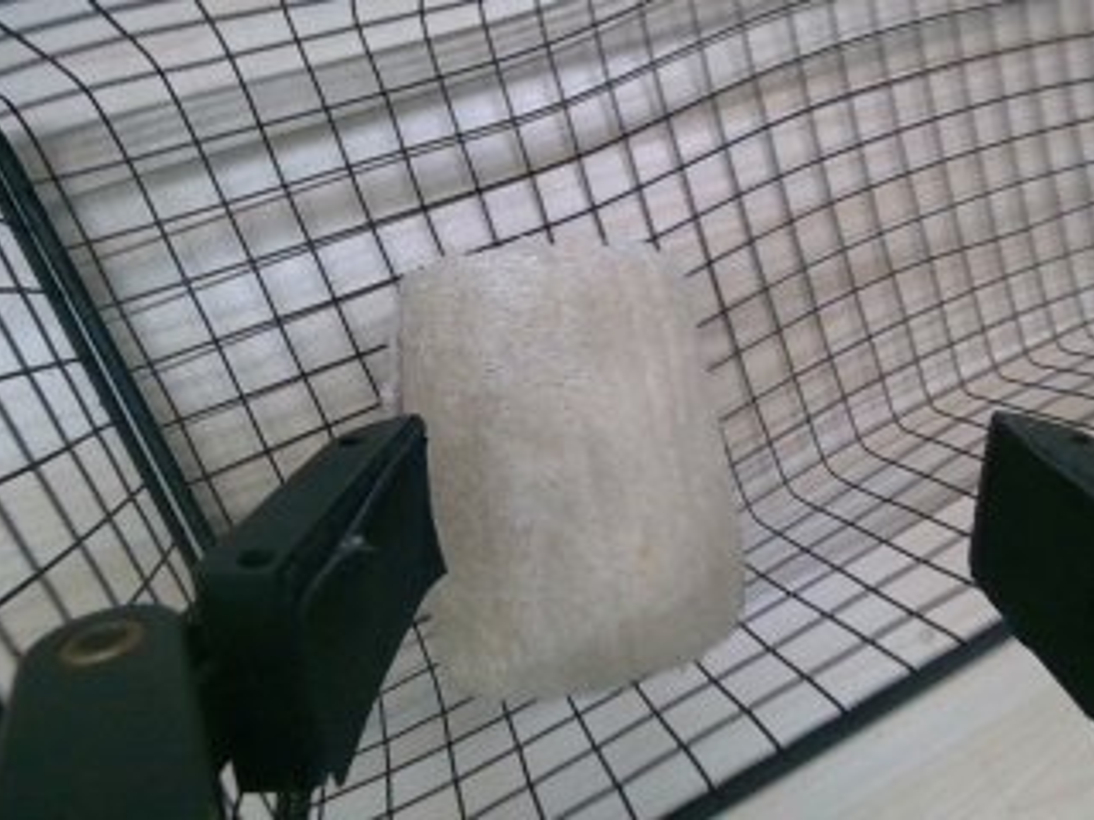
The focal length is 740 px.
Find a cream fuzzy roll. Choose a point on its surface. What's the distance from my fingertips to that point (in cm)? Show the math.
Where the fingertips would meet: at (696, 459), depth ≈ 11.4 cm
Cream fuzzy roll: at (548, 374), depth ≈ 12.4 cm
Ahead = object depth - fingertip depth = 12.4 - 11.4 = 1.0 cm
Right of the fingertips ≈ -2.4 cm
Down from the fingertips ≈ -1.4 cm
Total distance = sqrt(ahead^2 + right^2 + down^2) = sqrt(1.0^2 + (-2.4)^2 + (-1.4)^2) = 3.0 cm
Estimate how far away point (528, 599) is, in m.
0.13
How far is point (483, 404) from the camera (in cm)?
12.3
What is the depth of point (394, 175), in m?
0.17
